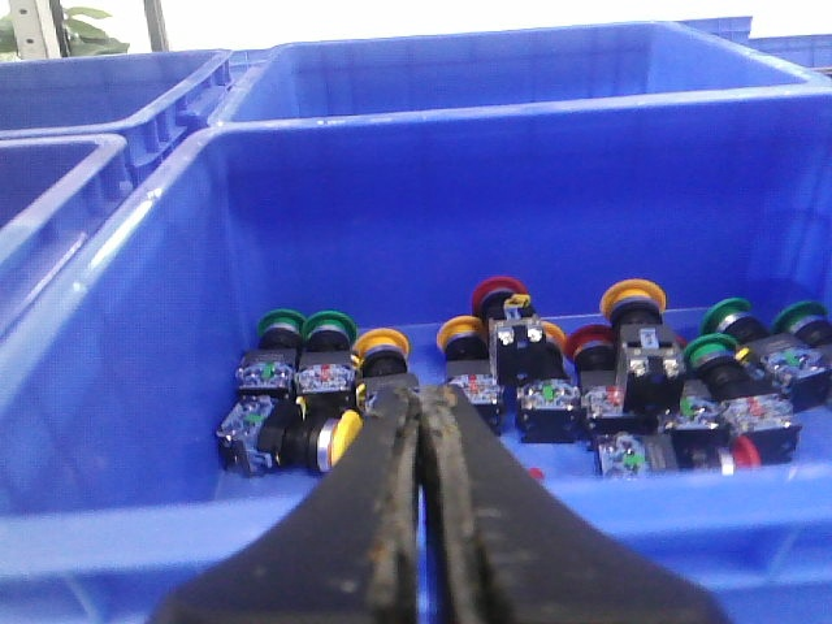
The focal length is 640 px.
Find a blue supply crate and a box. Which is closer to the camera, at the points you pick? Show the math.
Blue supply crate: pixel (169, 94), depth ≈ 51.2 cm
Box: pixel (588, 68), depth ≈ 70.8 cm
Depths: 51.2 < 70.8
Closer to the camera: blue supply crate
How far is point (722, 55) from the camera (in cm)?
55.6
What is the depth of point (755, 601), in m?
0.166
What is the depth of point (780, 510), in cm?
14.2
